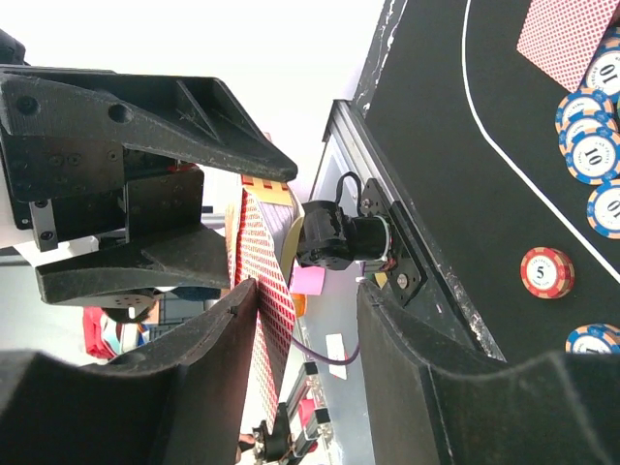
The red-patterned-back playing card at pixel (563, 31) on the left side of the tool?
no
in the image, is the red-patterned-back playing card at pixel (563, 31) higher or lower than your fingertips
higher
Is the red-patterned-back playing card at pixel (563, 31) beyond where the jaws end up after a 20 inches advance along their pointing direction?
no
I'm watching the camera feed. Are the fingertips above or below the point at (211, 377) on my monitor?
above
